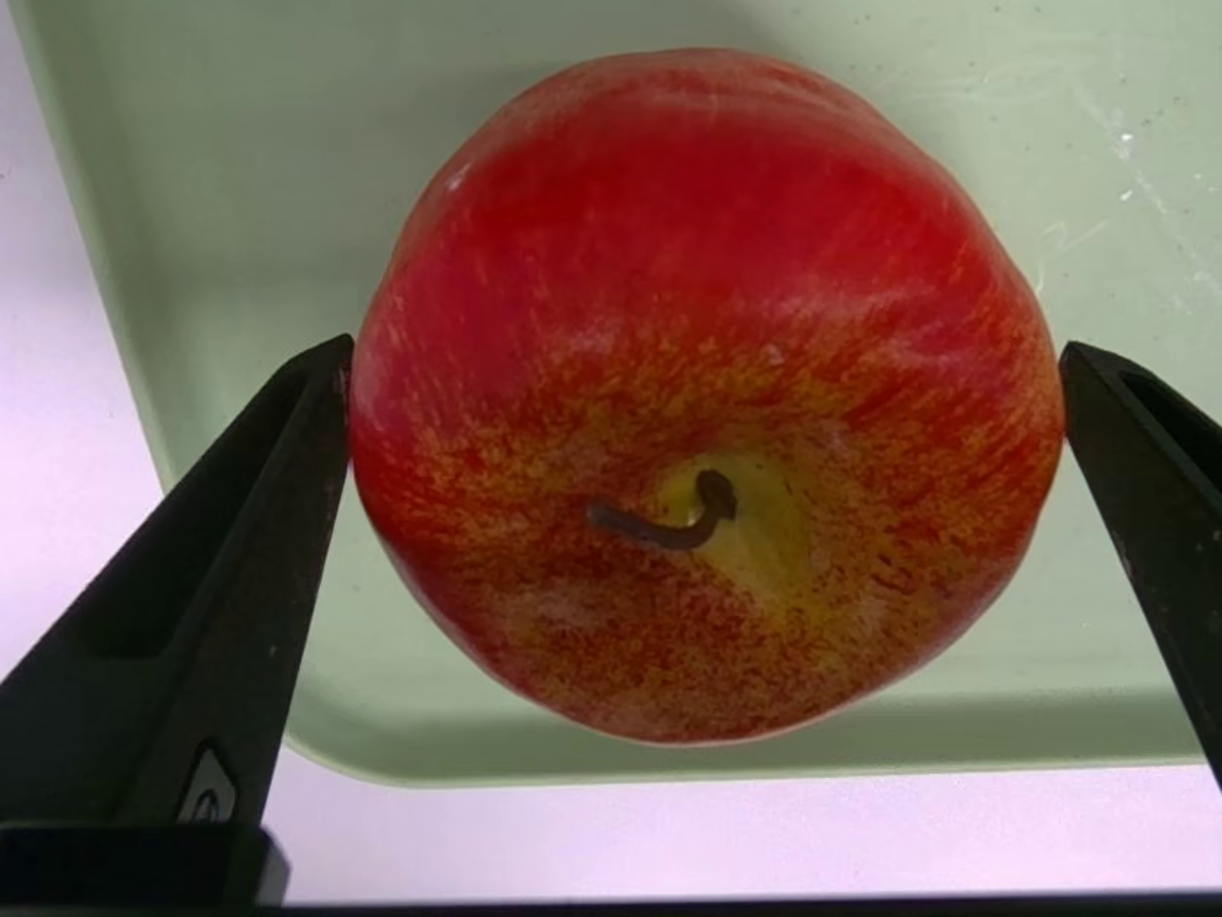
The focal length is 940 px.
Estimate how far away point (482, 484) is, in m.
0.086
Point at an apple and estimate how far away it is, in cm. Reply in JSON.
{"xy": [707, 407], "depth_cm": 8.3}
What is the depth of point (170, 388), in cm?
16.0
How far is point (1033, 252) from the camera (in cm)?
14.8
